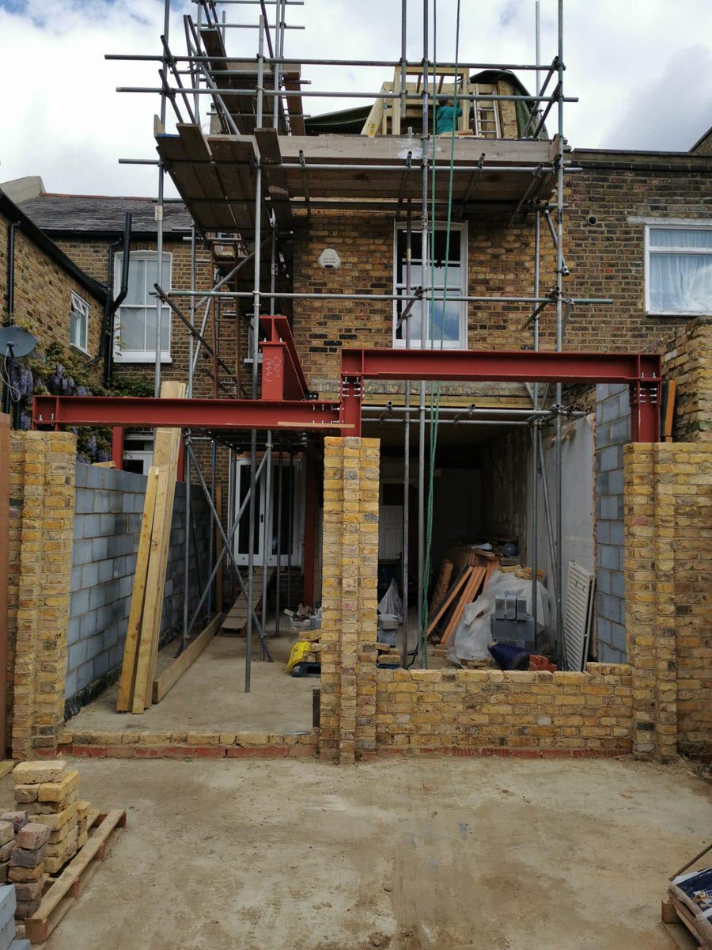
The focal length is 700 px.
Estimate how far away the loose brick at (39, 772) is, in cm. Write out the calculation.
Opposite edges: (11, 774), (65, 770)
Actual size ≈ 32.4 cm
Apparent size = √((65 − 11)² + (774 − 770)²) = 54 px
Depth = focal length × actual size ÷ apparent size = 700 × 32.4 ÷ 54 = 420.0 cm
